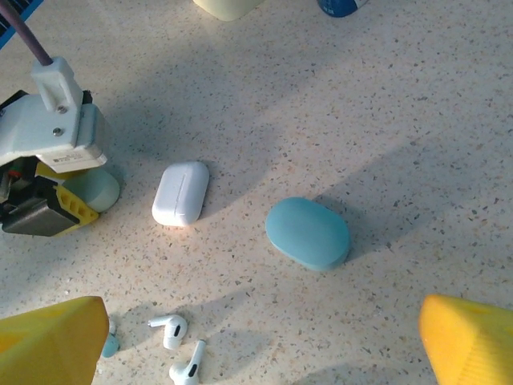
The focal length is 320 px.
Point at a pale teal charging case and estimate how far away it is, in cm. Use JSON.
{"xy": [305, 230], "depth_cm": 20.8}
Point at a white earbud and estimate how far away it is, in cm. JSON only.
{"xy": [175, 324], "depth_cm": 22.0}
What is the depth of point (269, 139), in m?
0.285
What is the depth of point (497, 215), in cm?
20.0
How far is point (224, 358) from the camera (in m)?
0.213
